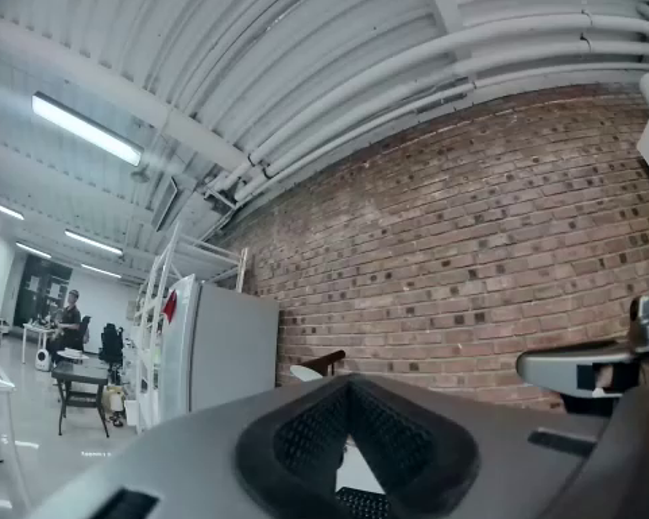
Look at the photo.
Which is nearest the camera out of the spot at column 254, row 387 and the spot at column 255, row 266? The spot at column 254, row 387.
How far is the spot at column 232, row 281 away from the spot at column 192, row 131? ~1.36 meters.
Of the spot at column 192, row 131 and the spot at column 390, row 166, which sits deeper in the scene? The spot at column 192, row 131.
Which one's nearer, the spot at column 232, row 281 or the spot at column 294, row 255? The spot at column 294, row 255.
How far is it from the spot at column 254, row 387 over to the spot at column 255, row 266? ~0.98 meters.
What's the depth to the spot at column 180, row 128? ~1.35 meters.
